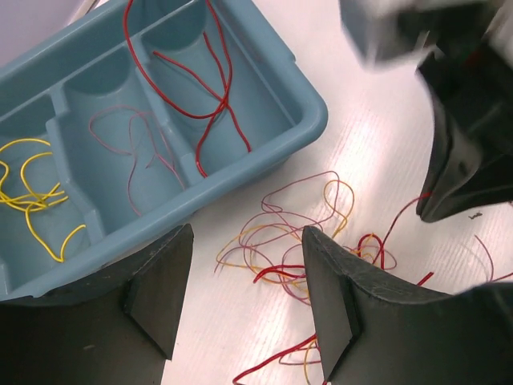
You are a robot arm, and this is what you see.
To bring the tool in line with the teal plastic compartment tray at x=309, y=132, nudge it right.
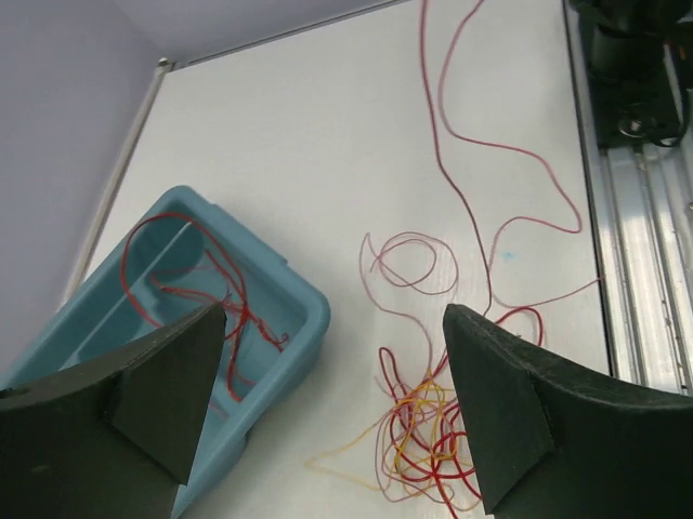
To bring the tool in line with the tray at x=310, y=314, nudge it left.
